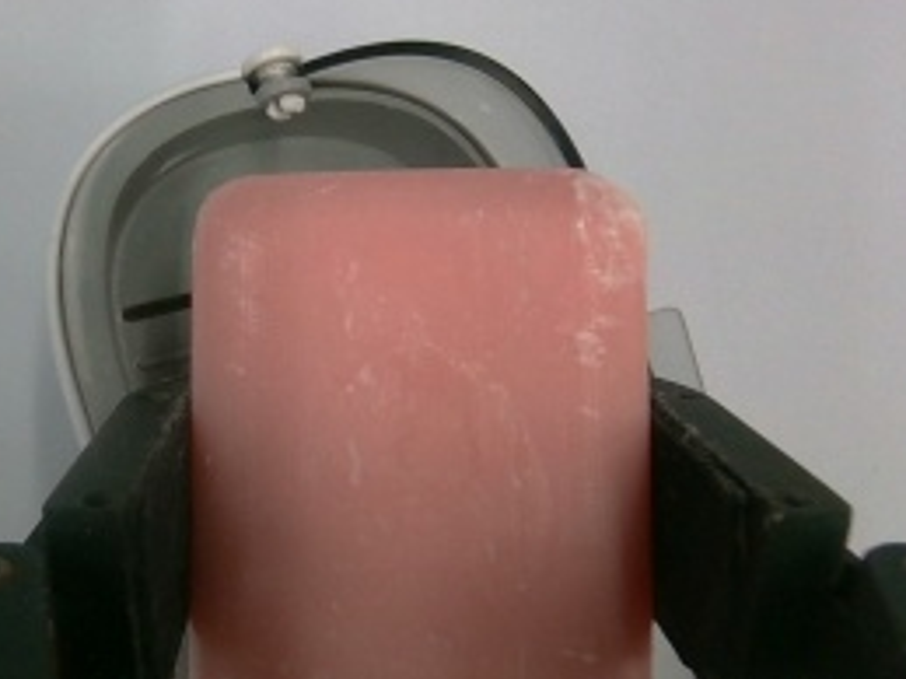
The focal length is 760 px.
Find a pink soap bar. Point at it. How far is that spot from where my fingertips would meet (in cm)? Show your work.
Where the fingertips would meet: at (408, 439), depth ≈ 11.2 cm
Pink soap bar: at (418, 376), depth ≈ 7.5 cm
Ahead = object depth - fingertip depth = 7.5 - 11.2 = -3.7 cm
Right of the fingertips ≈ -0.2 cm
Down from the fingertips ≈ -0.8 cm
Total distance = √(ahead² + right² + down²) = √((-3.7)² + (-0.2)² + (-0.8)²) = 3.8 cm
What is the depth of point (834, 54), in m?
0.19
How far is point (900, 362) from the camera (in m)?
0.19
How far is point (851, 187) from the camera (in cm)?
19.0
